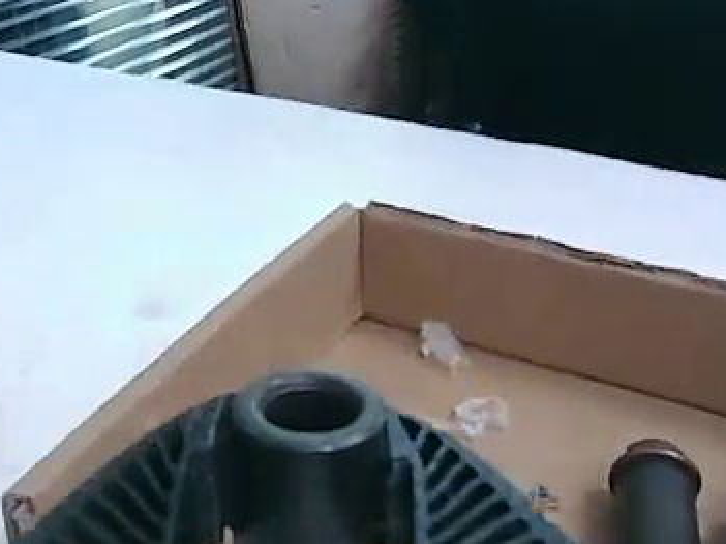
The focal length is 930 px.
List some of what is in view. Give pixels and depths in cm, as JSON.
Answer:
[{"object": "black sleeve", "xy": [296, 516], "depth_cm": 11.8}, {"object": "box", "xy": [582, 418], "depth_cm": 29.2}]

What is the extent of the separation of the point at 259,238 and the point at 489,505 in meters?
0.311

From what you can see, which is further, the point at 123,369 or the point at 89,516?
the point at 123,369

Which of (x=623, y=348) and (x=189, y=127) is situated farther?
(x=189, y=127)

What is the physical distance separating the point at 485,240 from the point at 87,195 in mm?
223

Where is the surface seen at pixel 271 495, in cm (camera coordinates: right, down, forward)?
(-1.2, 2.8, 11.8)

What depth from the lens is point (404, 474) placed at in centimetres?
12.0

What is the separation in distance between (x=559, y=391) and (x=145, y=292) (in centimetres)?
16.4

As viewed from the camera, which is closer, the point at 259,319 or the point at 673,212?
the point at 259,319

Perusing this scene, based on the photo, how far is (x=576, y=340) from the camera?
0.306 meters

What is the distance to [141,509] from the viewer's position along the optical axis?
0.105m

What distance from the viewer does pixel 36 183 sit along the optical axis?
45.5 cm

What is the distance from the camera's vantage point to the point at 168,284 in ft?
1.213

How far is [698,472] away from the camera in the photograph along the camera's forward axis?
0.247 m

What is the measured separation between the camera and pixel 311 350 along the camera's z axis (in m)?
0.296

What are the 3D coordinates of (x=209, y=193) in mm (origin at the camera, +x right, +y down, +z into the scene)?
(-74, -38, 449)

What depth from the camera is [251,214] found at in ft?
1.408
